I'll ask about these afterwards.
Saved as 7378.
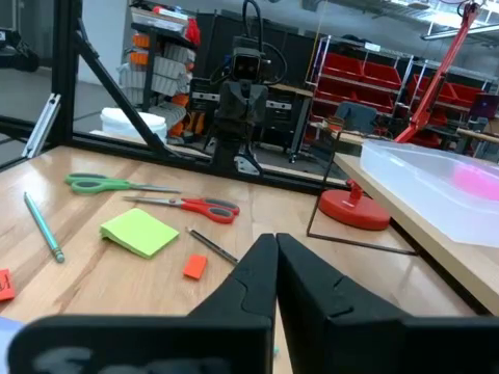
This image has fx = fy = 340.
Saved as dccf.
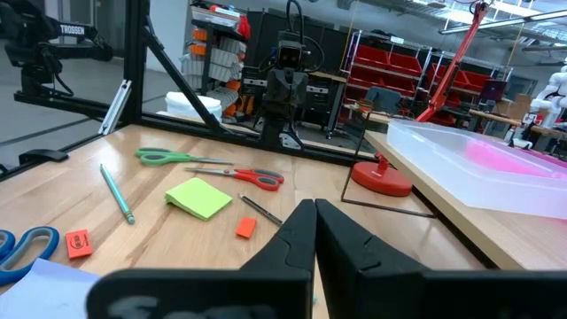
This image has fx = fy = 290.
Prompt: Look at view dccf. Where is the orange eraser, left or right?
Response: Left

